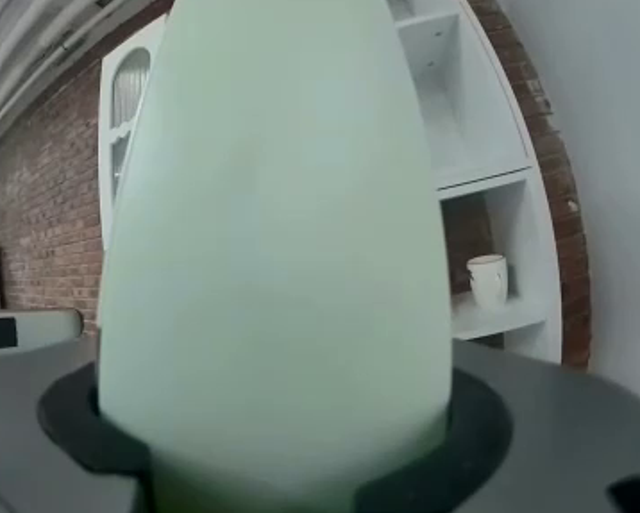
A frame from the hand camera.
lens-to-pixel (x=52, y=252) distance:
1139 mm
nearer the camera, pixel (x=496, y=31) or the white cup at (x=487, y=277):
the white cup at (x=487, y=277)
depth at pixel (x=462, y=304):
570 mm
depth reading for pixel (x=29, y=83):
901 mm
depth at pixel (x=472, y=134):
559 mm
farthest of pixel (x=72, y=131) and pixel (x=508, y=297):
pixel (x=72, y=131)
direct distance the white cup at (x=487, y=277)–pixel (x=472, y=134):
316 mm
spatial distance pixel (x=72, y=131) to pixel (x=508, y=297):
1986 mm
